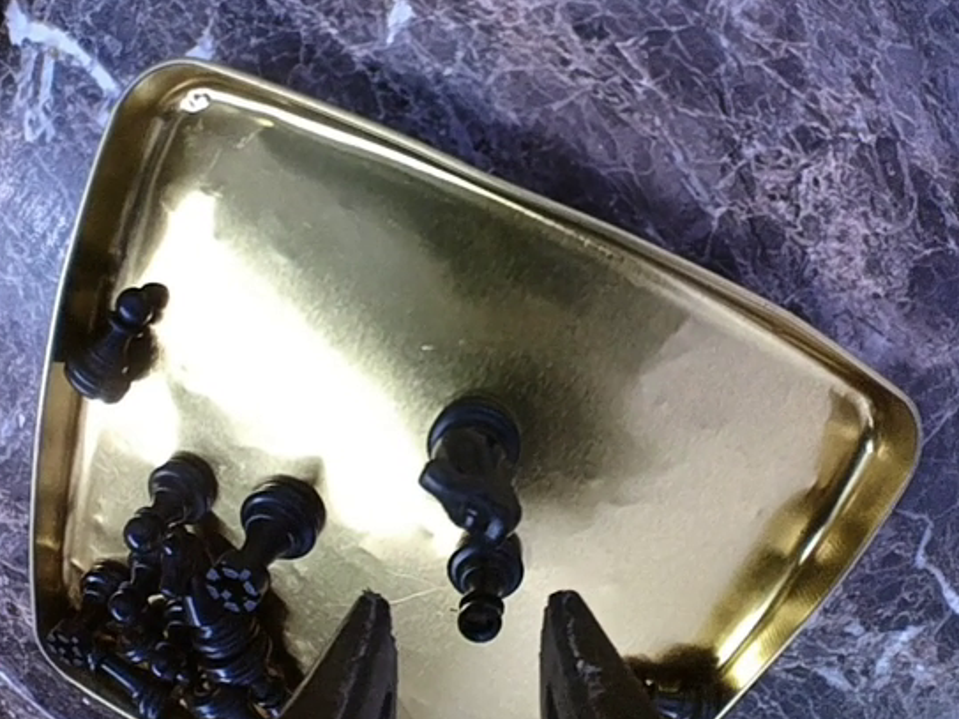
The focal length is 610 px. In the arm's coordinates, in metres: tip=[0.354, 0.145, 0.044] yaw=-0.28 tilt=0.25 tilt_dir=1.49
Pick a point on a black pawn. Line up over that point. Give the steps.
Black pawn: pixel (283, 513)
Where the gripper would land: (468, 619)
Error right in the image ≈ -0.039 m
Error up in the image ≈ 0.006 m
Image right, in the arm's axes = (cos(yaw), sin(yaw)) = (cos(-0.28), sin(-0.28)) = (0.961, -0.276)
Image up, in the arm's axes = (-sin(yaw), cos(yaw)) = (0.276, 0.961)
Move = error right × image right + error up × image up = -0.039 × (0.961, -0.276) + 0.006 × (0.276, 0.961) = (-0.036, 0.017) m
Target = tip + move = (0.354, 0.145) + (-0.036, 0.017) = (0.318, 0.162) m
Length of the move = √((-0.036)² + 0.017²) = 0.040 m
Lined up before the move (within 0.02 m)? 0.040 ≥ 0.02, so no
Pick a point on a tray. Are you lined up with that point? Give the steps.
Tray: pixel (716, 460)
Where the gripper would land: (468, 619)
Error right in the image ≈ 0.050 m
Error up in the image ≈ 0.017 m
Image right, in the arm's axes = (cos(yaw), sin(yaw)) = (cos(-0.28), sin(-0.28)) = (0.961, -0.276)
Image up, in the arm's axes = (-sin(yaw), cos(yaw)) = (0.276, 0.961)
Move = error right × image right + error up × image up = 0.050 × (0.961, -0.276) + 0.017 × (0.276, 0.961) = (0.053, 0.003) m
Target = tip + move = (0.354, 0.145) + (0.053, 0.003) = (0.407, 0.148) m
Length of the move = √(0.053² + 0.003²) = 0.053 m
Lined up (within 0.02 m)? 0.053 ≥ 0.02, so no
